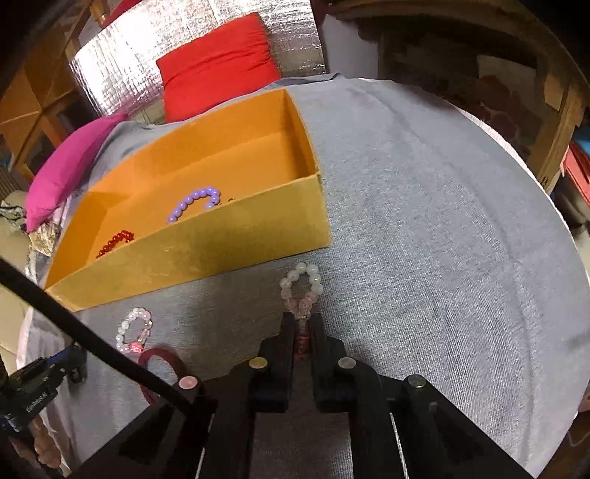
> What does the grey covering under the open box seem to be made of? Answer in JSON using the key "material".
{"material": "fabric"}
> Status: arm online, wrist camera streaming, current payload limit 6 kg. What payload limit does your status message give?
6 kg
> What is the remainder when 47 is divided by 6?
The remainder is 5.
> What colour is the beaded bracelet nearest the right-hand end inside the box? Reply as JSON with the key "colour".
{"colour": "purple"}
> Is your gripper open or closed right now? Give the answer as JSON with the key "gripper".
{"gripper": "closed"}
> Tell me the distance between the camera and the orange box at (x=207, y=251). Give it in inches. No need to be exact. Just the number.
5
